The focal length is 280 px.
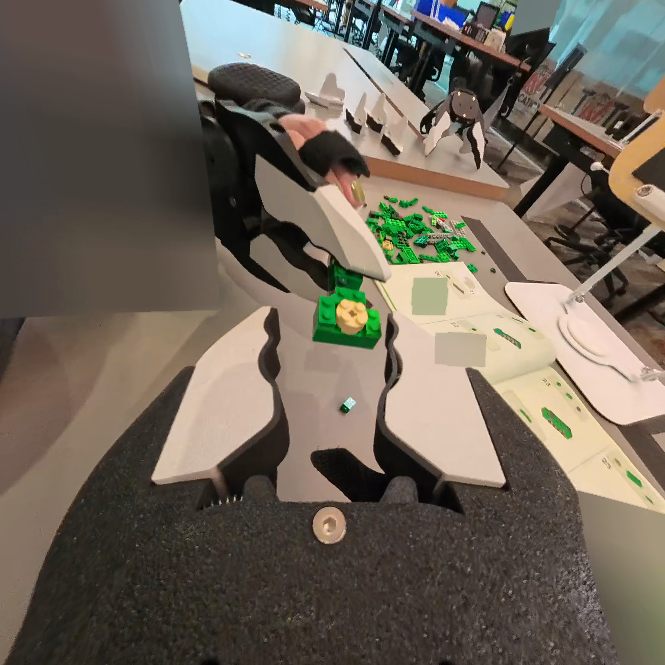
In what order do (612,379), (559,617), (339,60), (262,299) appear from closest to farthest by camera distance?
(559,617)
(262,299)
(612,379)
(339,60)

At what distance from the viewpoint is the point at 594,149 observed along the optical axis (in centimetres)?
154.9

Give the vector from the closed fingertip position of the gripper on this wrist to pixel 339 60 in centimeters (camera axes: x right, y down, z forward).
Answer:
(2.6, -95.0, 83.9)

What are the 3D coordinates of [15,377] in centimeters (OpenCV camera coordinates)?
(-21.5, 3.0, 19.0)

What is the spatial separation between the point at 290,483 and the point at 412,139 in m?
0.76

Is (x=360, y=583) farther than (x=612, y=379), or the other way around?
(x=612, y=379)

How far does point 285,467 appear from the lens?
0.20 meters

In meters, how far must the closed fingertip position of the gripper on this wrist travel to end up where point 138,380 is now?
0.17

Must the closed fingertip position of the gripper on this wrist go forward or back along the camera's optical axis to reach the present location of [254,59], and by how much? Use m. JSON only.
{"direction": "forward", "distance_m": 0.535}

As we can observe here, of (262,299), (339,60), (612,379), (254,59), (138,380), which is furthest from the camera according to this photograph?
(339,60)

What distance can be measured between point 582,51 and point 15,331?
4128mm

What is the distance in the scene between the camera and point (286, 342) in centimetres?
26.6

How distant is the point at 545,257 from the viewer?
0.54 m

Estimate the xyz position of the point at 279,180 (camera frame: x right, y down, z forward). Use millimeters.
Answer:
(-27, -78, 143)

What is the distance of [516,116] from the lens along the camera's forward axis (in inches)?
168.06

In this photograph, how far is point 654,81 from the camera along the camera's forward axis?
286.4 centimetres

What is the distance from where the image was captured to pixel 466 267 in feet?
1.42

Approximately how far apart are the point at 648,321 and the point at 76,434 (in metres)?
3.01

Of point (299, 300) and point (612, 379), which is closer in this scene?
point (299, 300)

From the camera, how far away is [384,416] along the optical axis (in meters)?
0.07

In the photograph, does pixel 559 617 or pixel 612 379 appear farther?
pixel 612 379

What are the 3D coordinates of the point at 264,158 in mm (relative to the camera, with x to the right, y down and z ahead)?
(-35, -89, 142)

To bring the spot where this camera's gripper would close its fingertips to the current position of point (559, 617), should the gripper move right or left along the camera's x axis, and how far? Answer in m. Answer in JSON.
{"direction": "right", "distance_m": 0.032}

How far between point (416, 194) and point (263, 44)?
71.3 centimetres

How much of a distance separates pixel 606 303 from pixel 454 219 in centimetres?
219.4

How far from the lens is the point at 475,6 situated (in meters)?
4.35

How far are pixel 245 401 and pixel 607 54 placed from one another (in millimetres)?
5500
